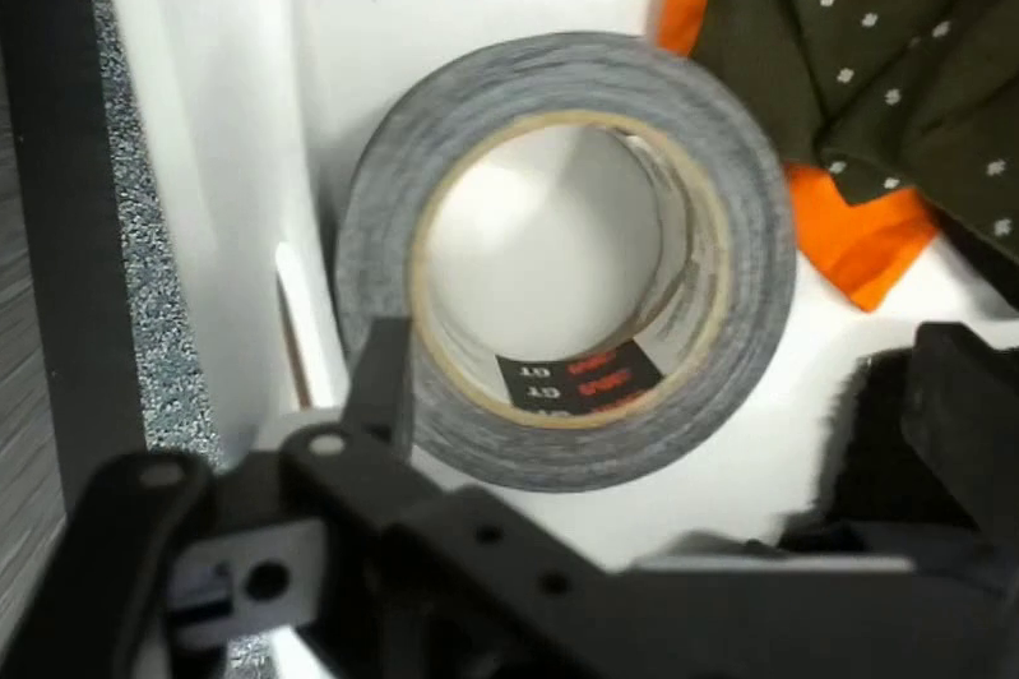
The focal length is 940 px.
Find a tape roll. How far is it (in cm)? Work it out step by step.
Position in the image: (760, 252)
Opposite edges: (334, 296), (793, 230)
Size in pixels = √((793 − 334)² + (296 − 230)²) = 464 px
Real size ≈ 11.5 cm
Distance from the camera = focal length × real size / size in pixels = 940 × 11.5 / 464 = 23.3 cm
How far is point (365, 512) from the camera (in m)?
0.099
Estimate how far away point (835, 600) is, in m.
0.092
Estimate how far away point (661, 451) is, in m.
0.249
